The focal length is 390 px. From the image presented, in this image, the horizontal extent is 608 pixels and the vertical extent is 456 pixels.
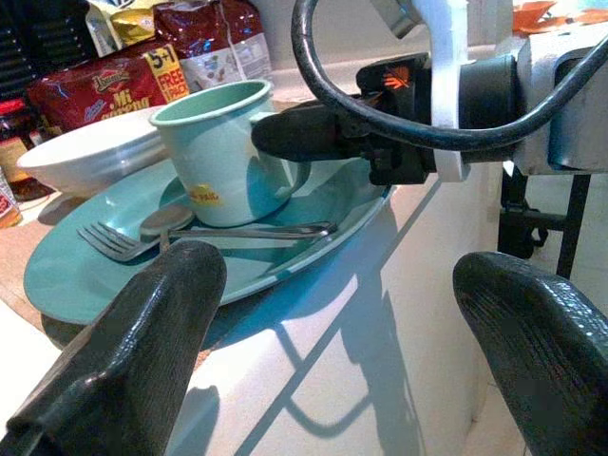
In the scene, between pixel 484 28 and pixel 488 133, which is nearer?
pixel 488 133

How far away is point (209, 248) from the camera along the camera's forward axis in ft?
0.306

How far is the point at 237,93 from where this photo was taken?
27.7 cm

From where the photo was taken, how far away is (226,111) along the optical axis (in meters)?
0.222

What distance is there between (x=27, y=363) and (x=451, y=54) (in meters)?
0.251

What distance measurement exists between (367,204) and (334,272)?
4.3 centimetres

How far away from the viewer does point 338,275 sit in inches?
8.77

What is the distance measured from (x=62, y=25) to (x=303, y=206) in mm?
575

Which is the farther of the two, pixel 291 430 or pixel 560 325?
pixel 291 430

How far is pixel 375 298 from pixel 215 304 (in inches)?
9.08

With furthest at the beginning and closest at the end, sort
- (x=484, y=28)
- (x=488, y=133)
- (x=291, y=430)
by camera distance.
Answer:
(x=484, y=28), (x=291, y=430), (x=488, y=133)

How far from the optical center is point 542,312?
0.069 meters

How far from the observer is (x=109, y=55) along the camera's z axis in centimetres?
48.5

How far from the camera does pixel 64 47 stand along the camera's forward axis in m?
0.592

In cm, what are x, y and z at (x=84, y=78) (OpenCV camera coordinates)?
(-25.5, -17.3, 44.1)

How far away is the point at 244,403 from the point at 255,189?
0.420 feet

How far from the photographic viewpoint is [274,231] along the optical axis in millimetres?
225

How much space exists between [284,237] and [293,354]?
0.062 metres

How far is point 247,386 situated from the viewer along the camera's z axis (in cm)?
17.2

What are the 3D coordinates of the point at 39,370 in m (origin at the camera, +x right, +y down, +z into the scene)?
(-0.136, 0.071, 0.197)

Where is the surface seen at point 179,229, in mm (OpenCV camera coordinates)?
(-88, 0, 265)

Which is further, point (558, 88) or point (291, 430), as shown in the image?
point (291, 430)

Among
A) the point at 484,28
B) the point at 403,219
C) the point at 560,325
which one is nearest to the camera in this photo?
the point at 560,325
